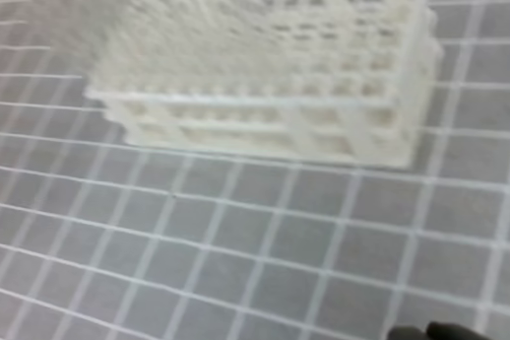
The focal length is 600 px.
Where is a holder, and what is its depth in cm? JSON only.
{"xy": [286, 102], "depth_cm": 37.3}
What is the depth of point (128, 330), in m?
0.425
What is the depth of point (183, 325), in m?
0.408
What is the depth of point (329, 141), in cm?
40.2
